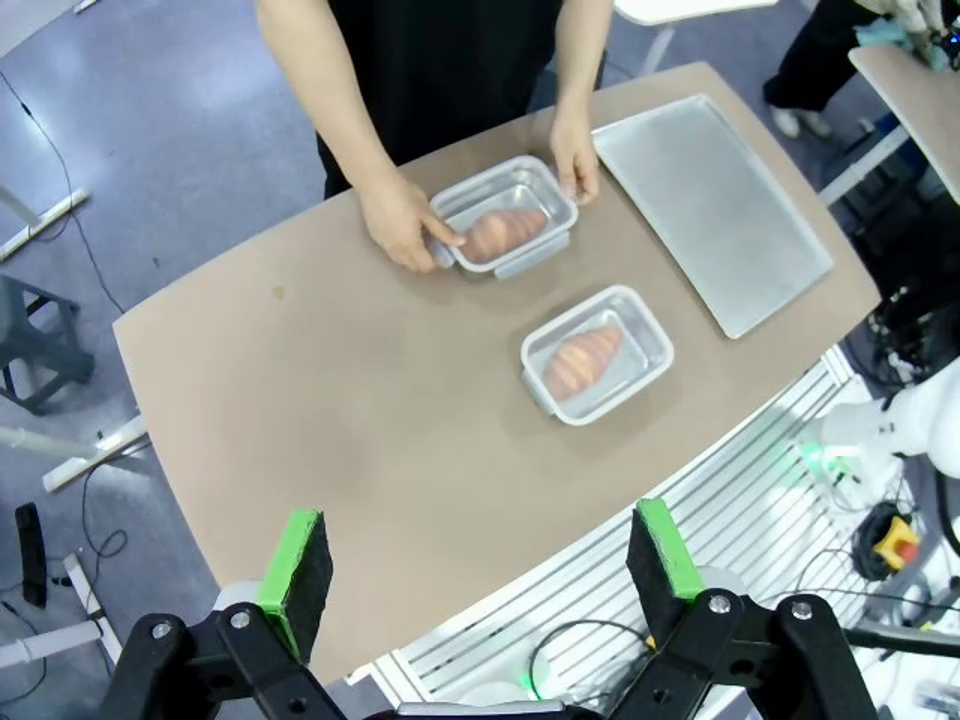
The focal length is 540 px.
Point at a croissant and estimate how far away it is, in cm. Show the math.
Position in the image: (581, 359)
Edges: (565, 340), (601, 376)
Span in the image = sqrt((601 - 565)**2 + (376 - 340)**2) = 51 px
True span ~ 6.7 cm
Depth = focal length * true span / span in the image = 540 * 6.7 / 51 = 70.9 cm
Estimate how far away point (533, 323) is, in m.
0.749
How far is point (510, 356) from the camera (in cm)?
73.4
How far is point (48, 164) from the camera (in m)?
1.673
